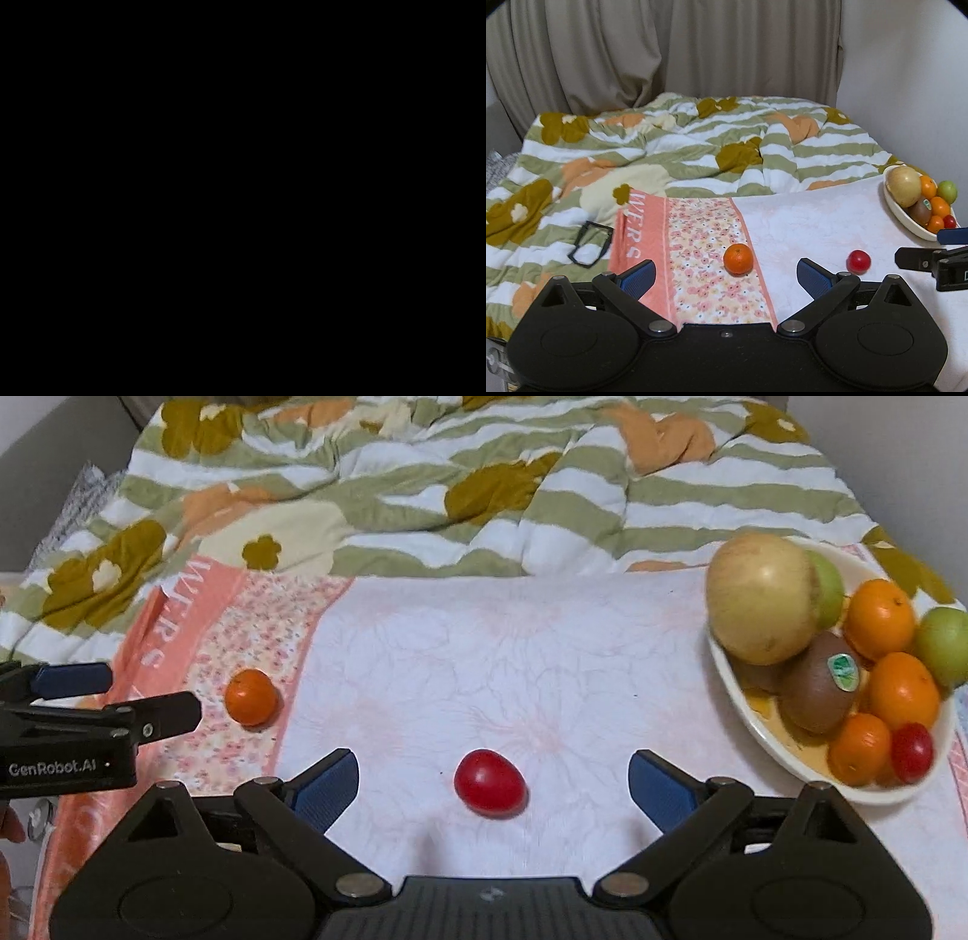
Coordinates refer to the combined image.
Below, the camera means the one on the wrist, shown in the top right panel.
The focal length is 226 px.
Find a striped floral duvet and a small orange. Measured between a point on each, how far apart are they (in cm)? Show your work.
Striped floral duvet: at (672, 150), depth ≈ 76.2 cm
Small orange: at (738, 258), depth ≈ 25.3 cm
Offset across the image ≈ 33.5 cm
Depth offset = 76.2 - 25.3 = 50.9 cm
Total distance = √(offset across the image² + depth offset²) = √(33.5² + 50.9²) = 60.9 cm
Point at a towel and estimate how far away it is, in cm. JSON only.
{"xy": [803, 223], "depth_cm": 31.9}
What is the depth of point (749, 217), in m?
0.329
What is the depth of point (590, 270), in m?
0.458
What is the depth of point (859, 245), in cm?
28.9
